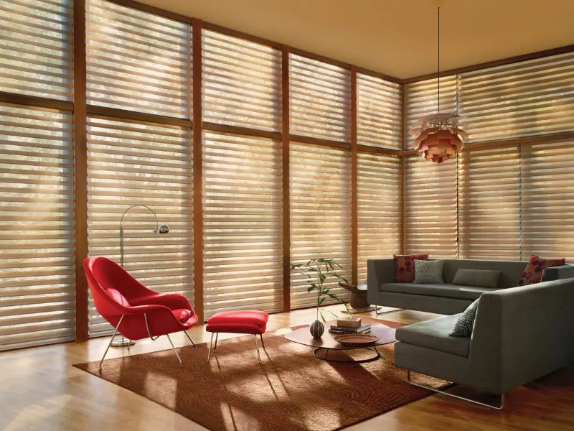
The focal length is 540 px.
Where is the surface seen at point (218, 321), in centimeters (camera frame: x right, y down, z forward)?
(-61, 95, 482)

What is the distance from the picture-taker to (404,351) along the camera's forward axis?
13.5 feet

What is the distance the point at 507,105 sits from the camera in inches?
323

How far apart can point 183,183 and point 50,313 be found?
2077mm

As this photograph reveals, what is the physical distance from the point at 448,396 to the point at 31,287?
160 inches

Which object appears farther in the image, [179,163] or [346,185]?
[346,185]

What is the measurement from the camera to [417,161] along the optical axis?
9.23 m

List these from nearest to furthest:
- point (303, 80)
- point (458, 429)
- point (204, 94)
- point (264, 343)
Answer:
point (458, 429), point (264, 343), point (204, 94), point (303, 80)

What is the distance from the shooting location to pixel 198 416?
136 inches

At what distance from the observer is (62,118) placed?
5645 mm

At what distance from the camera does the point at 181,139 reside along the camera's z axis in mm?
6547

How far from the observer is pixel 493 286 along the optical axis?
6.52 m

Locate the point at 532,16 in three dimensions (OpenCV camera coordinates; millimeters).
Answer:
(2957, -2395, 6492)

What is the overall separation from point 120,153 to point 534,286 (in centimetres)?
437

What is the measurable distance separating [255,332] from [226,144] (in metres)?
3.00

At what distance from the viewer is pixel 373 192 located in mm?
8945

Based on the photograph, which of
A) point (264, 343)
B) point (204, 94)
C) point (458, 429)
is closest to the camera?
point (458, 429)

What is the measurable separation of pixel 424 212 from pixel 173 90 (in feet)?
15.6

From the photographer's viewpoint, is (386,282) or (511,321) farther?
(386,282)

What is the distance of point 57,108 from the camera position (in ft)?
18.2

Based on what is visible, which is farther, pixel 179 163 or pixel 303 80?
pixel 303 80

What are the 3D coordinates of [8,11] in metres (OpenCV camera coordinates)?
(-2.74, -2.01, 5.31)

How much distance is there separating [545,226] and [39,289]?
666cm
